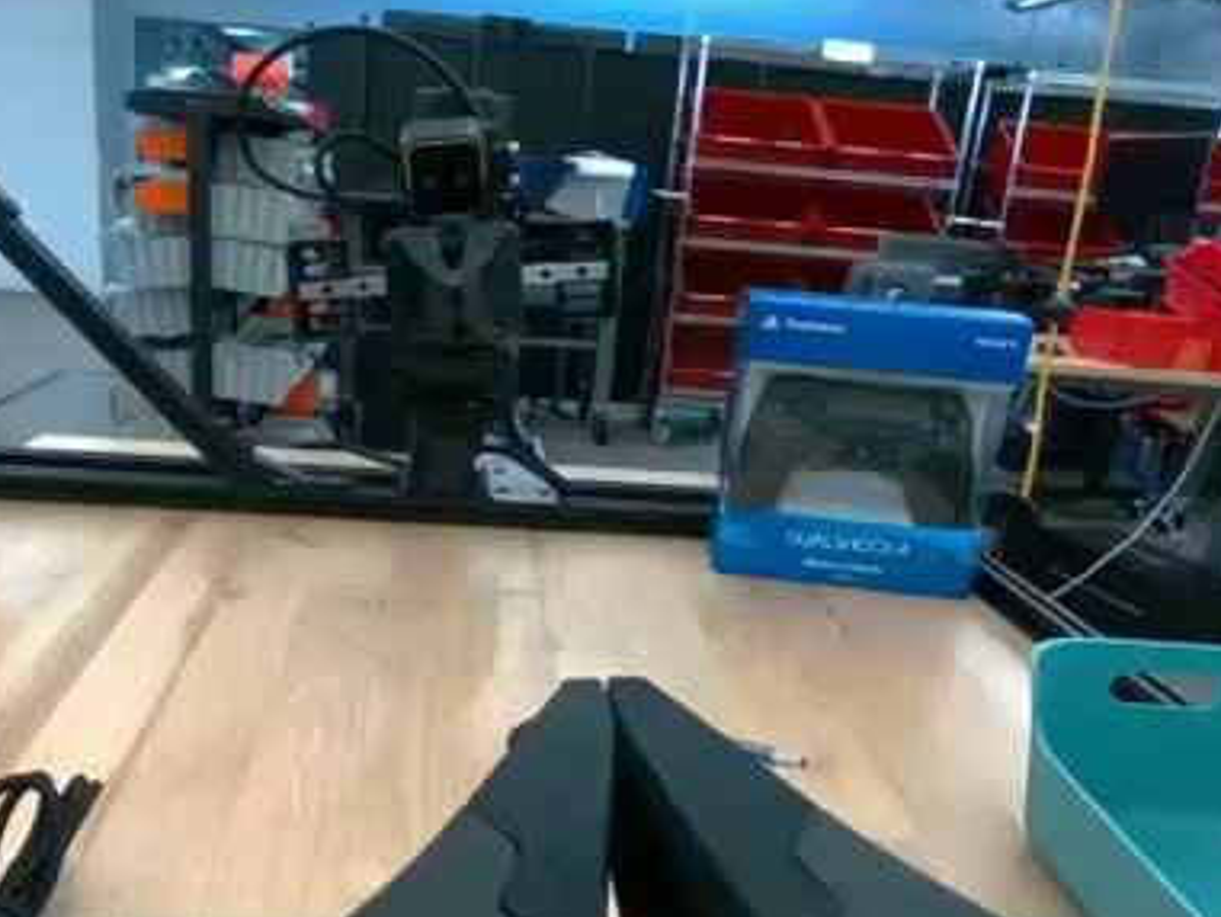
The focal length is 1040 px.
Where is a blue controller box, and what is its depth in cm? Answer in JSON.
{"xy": [873, 376], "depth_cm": 63.5}
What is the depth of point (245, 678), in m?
0.51
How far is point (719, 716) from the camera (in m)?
0.50
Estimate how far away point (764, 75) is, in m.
3.78
